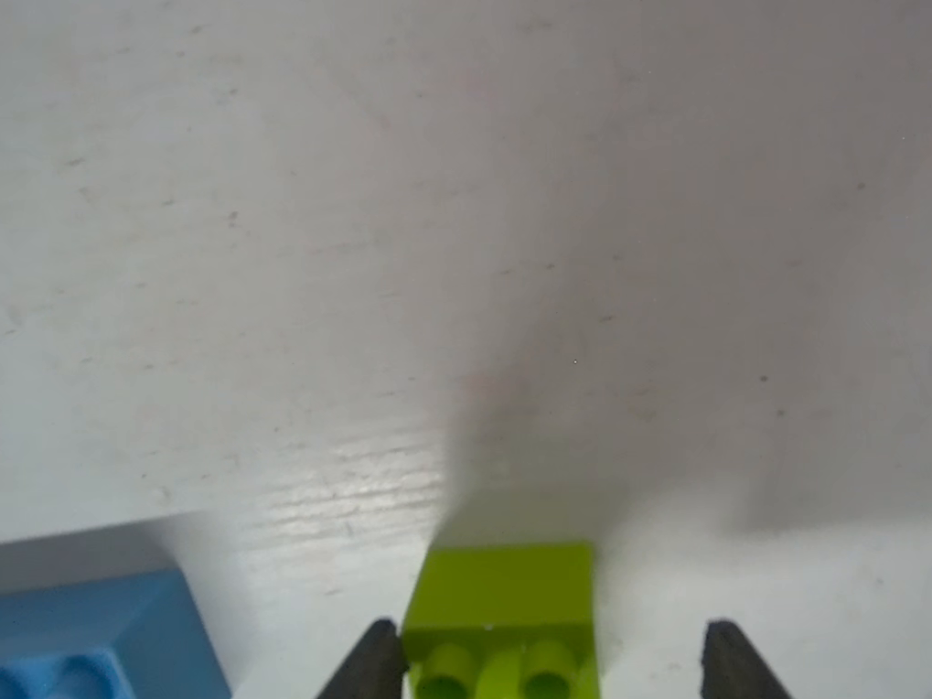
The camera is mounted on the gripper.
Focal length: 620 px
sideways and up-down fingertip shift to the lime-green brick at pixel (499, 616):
0.6 cm to the left; 0.9 cm up.
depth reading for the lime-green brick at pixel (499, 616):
9.1 cm.
